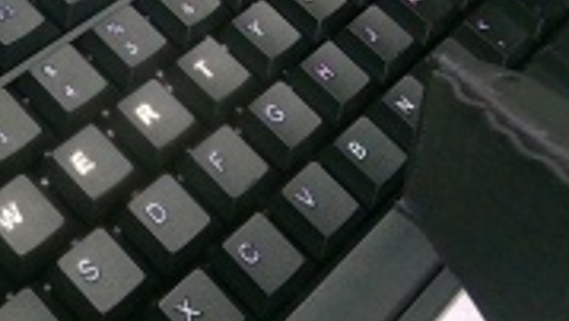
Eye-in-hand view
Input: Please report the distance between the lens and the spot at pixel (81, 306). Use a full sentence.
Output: The spot at pixel (81, 306) appears at a camera distance of 12.9 centimetres.
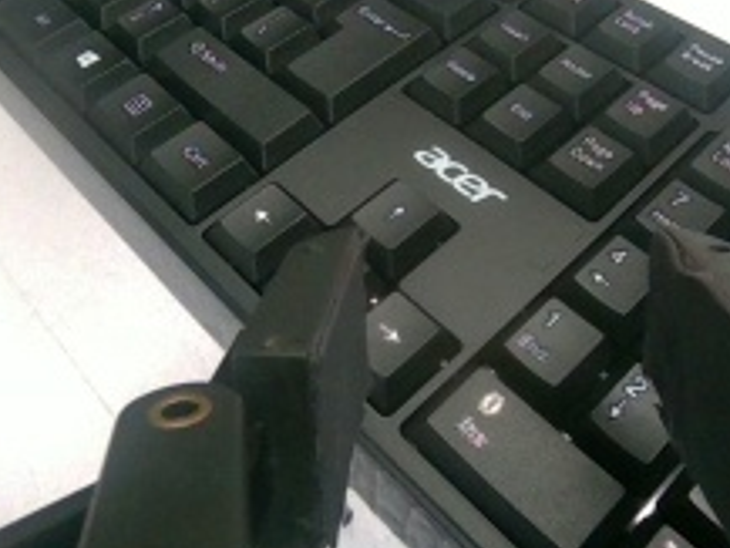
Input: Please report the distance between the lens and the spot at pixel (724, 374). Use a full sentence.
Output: The spot at pixel (724, 374) appears at a camera distance of 7.4 centimetres.
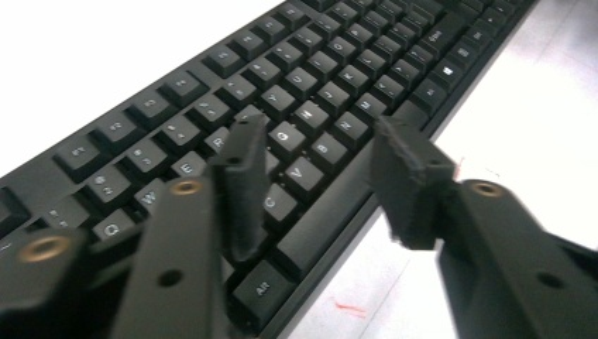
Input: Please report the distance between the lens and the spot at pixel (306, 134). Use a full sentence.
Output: The spot at pixel (306, 134) appears at a camera distance of 15.5 centimetres.
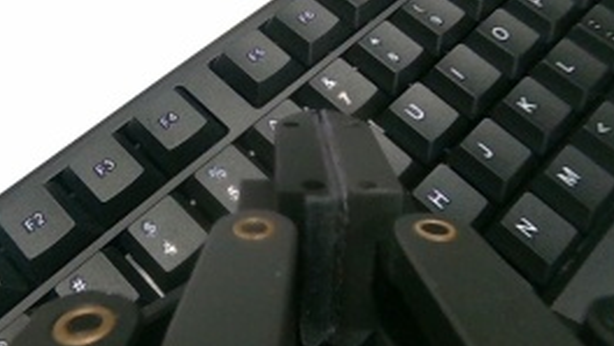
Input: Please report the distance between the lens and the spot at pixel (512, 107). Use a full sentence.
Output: The spot at pixel (512, 107) appears at a camera distance of 13.1 centimetres.
